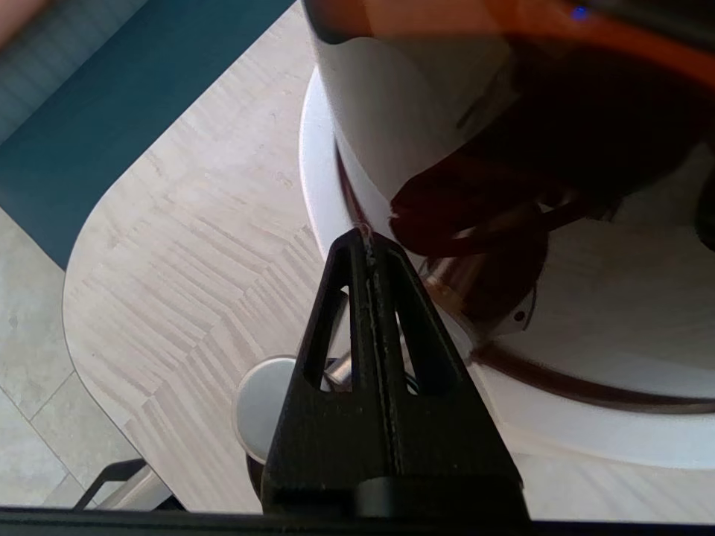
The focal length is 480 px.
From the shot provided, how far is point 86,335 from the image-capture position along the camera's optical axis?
413mm

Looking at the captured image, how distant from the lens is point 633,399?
0.435ft

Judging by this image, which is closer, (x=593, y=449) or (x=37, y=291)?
(x=593, y=449)

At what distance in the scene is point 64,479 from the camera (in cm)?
111.8

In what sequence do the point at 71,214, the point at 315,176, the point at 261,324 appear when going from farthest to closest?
the point at 71,214 > the point at 261,324 > the point at 315,176

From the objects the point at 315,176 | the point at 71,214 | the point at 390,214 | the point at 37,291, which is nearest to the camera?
the point at 390,214

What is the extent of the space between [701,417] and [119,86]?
1.07 metres

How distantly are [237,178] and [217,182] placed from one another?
0.83 inches

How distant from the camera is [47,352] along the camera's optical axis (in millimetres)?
1242

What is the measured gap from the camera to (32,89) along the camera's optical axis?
91.0 centimetres

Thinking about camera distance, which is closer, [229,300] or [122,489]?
[229,300]

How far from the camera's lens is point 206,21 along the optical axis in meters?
0.96

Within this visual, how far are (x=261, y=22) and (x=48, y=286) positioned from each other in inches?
37.75

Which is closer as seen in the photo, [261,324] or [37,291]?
[261,324]

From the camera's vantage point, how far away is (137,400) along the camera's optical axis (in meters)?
0.39

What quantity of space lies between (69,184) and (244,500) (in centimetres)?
77.8

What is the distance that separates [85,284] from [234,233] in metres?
0.15

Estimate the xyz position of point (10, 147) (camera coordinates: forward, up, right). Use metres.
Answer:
(0.938, 0.249, -0.717)

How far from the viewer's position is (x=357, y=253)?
0.11m

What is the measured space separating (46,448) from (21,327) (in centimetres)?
35.7

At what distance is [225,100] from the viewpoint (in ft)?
1.58

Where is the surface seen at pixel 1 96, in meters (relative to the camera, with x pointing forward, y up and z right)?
(0.877, 0.333, -0.689)

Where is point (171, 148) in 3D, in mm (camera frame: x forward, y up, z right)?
(472, 120, -188)
